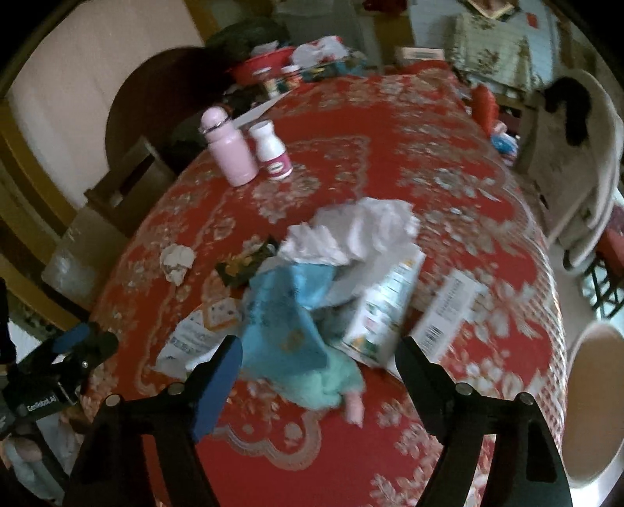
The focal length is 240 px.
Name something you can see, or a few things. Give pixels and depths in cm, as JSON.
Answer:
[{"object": "barcode", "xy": [449, 312], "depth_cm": 16.3}, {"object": "white carton", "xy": [382, 312], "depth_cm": 18.4}, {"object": "blue packet", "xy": [289, 312], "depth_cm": 17.4}]

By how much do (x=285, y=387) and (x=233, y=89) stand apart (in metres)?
1.518

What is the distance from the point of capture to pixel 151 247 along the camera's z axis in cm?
42.4

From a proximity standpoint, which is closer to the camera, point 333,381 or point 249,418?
point 333,381

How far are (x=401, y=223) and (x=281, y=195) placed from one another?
265mm

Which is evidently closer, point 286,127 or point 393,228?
point 393,228

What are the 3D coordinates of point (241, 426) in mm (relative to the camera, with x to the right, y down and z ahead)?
(-71, 148, 199)

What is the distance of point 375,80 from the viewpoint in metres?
0.538

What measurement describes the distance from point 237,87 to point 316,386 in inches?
60.19

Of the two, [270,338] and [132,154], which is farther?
[132,154]

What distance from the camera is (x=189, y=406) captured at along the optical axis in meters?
0.061

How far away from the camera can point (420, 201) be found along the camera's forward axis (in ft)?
0.987

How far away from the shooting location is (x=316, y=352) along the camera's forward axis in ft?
0.470

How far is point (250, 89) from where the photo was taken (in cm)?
102.0

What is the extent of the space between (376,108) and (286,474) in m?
0.776

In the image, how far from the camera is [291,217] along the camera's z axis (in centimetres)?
34.5

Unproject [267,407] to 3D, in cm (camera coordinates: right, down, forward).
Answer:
(-4.5, 12.6, 20.5)

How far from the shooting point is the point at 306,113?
617mm
